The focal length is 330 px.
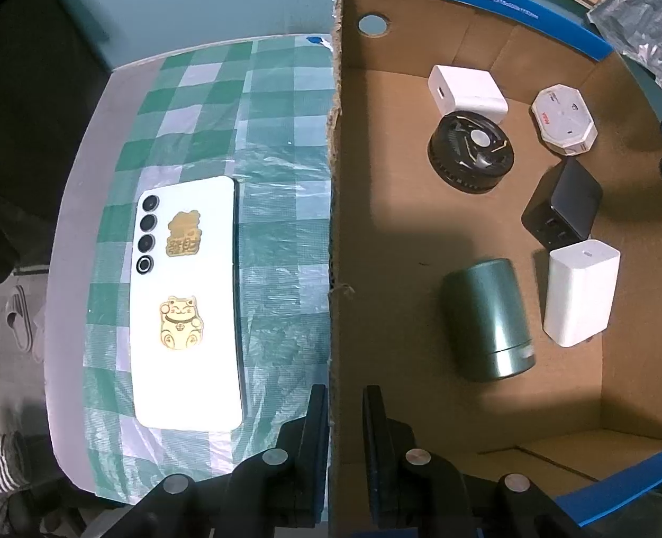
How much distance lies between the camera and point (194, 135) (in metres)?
0.221

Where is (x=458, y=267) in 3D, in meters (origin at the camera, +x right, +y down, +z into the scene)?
(0.081, -0.002, 0.198)

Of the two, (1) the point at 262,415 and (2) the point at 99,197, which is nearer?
(1) the point at 262,415

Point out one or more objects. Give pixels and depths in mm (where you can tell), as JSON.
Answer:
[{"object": "white phone", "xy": [184, 297], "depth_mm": 185}, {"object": "white cube", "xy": [465, 89], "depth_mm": 207}, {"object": "green cylinder", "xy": [488, 318], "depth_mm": 155}, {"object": "green checked cloth", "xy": [280, 165], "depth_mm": 214}, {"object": "cardboard box", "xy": [656, 365]}, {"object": "dark power adapter", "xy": [564, 209], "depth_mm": 174}]

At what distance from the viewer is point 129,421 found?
6.58 inches

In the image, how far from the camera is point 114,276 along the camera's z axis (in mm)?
191

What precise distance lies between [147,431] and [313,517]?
0.163 meters

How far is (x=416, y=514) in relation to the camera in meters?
0.058

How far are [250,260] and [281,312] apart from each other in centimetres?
3.8

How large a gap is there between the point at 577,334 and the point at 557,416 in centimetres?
6.5

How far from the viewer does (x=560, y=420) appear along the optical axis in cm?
17.3

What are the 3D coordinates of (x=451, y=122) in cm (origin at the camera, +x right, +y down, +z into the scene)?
(8.1, -10.3, 19.7)

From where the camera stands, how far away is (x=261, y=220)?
203 mm

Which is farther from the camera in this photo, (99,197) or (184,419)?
(99,197)

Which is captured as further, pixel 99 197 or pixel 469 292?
pixel 99 197

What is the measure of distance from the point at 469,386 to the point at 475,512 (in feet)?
0.436

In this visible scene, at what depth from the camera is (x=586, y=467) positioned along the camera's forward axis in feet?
0.355

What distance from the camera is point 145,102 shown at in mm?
232
